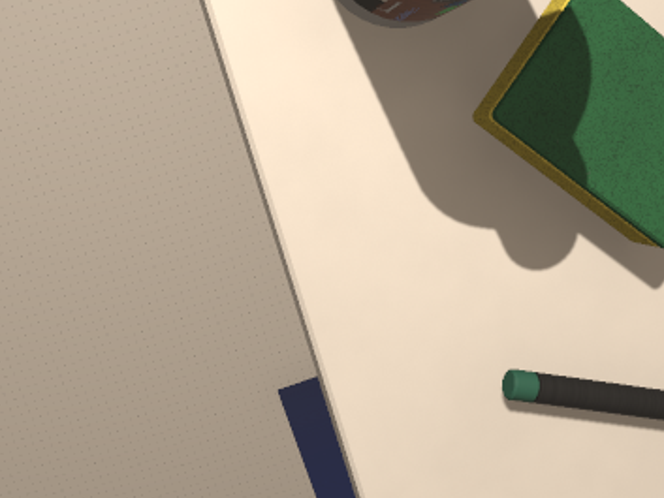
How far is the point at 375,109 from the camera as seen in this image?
299 millimetres

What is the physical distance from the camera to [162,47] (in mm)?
1177

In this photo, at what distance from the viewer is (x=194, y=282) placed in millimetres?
1237

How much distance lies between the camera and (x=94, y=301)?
1208mm

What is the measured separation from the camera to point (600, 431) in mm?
339

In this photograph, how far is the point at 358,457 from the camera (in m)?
0.318

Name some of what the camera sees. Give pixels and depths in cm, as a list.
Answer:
- marker [614, 399]: 32.2 cm
- sponge [617, 117]: 29.0 cm

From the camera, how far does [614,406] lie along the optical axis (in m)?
0.323

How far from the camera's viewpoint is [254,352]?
127.4cm
